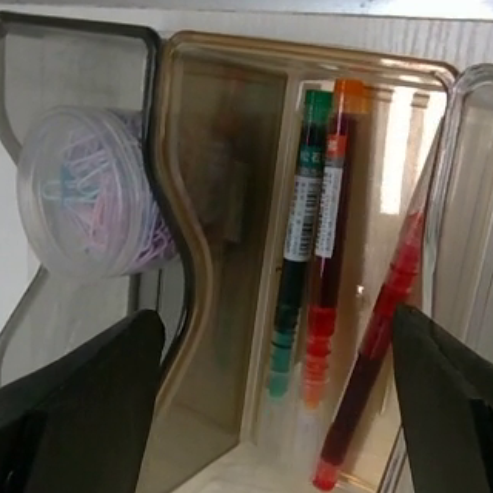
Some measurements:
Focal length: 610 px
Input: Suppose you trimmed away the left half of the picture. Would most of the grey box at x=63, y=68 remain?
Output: No.
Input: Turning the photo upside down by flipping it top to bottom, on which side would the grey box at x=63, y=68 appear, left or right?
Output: Left.
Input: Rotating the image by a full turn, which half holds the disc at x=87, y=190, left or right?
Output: Left.
